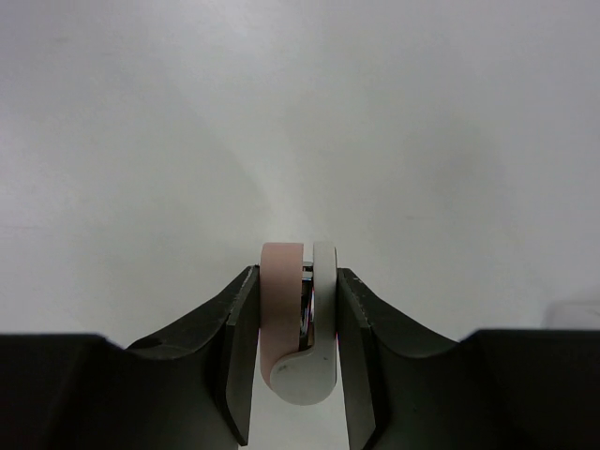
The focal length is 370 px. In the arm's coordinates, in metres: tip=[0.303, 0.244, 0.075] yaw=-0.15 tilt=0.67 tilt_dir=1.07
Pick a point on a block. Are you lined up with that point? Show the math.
Block: pixel (294, 323)
Spot straight below the gripper: (296, 275)
Error right in the image: about -0.007 m
Error up in the image: about -0.009 m
Image right, in the arm's axes = (cos(yaw), sin(yaw)) = (cos(-0.15), sin(-0.15)) = (0.989, -0.149)
Image up, in the arm's axes = (-sin(yaw), cos(yaw)) = (0.149, 0.989)
Move = error right * image right + error up * image up = -0.007 * (0.989, -0.149) + (-0.009) * (0.149, 0.989) = (-0.008, -0.008) m
New position = tip + move = (0.303, 0.244) + (-0.008, -0.008) = (0.295, 0.236) m
Length of the move = sqrt((-0.008)^2 + (-0.008)^2) = 0.011 m
Lined up (within 0.02 m)? 0.011 < 0.02, so yes
